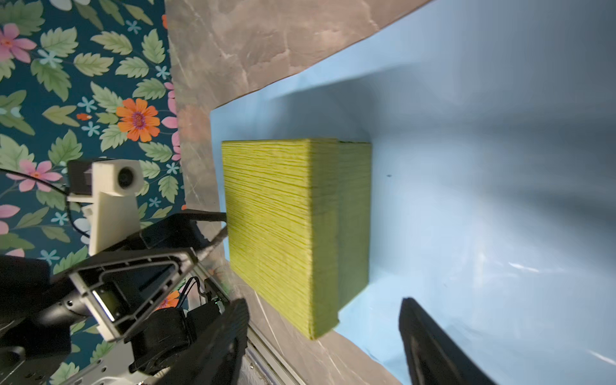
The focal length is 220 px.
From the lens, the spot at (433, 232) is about 156 mm away.
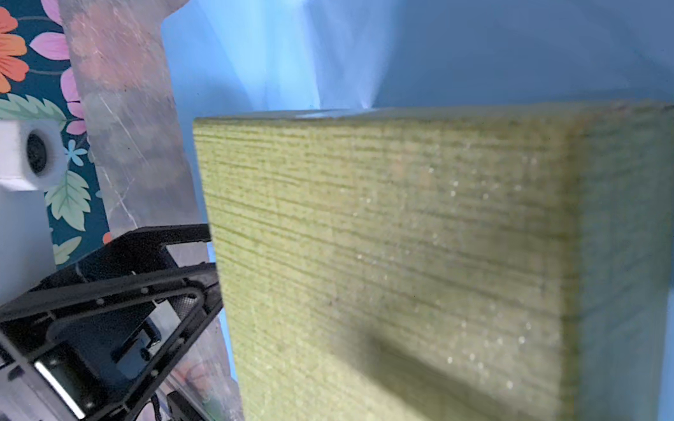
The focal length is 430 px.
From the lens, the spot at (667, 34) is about 96 mm away.
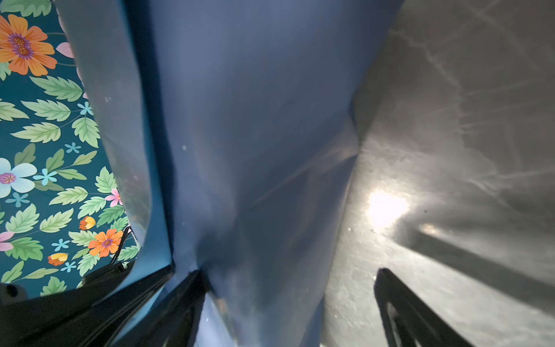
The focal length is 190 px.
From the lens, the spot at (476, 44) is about 67 mm away.
